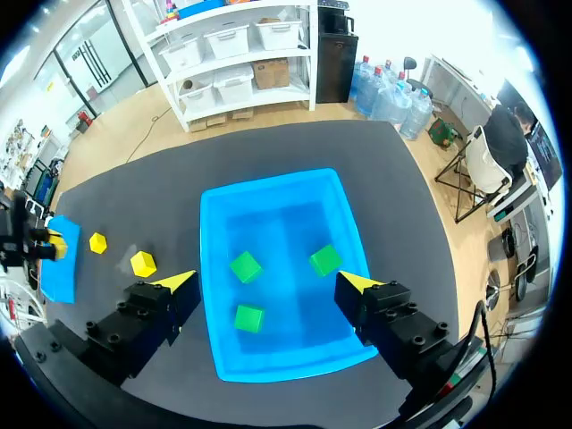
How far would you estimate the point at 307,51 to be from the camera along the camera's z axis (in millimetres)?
922

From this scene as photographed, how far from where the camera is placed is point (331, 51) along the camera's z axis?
0.97 metres

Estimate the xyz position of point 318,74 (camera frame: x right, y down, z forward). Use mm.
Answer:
(338, -1045, 1171)

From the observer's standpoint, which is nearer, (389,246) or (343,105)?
(389,246)

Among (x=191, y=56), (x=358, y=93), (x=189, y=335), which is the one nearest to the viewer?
(x=189, y=335)

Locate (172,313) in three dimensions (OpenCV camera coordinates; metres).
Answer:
(-0.049, 0.050, 0.070)

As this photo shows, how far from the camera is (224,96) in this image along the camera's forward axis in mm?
1231

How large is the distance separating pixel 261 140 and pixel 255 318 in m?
0.30

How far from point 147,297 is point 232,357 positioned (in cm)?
18.0

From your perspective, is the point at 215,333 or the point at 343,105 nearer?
the point at 215,333

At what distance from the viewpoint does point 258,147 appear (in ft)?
1.11

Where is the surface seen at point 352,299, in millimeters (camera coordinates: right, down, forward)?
(40, 47, 84)

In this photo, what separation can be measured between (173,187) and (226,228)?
0.490 feet

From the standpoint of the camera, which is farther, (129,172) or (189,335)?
(129,172)

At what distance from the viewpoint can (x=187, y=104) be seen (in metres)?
1.22

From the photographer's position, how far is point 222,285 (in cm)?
21.1

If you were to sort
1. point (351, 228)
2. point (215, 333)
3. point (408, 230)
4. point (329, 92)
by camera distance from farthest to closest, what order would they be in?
point (329, 92), point (408, 230), point (351, 228), point (215, 333)

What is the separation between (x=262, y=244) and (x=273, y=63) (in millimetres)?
1443

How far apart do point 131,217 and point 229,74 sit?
1.34m

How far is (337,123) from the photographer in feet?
1.16

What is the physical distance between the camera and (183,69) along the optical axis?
37.84 inches

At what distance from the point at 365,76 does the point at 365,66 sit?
0.570ft

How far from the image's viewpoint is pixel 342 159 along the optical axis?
1.028ft
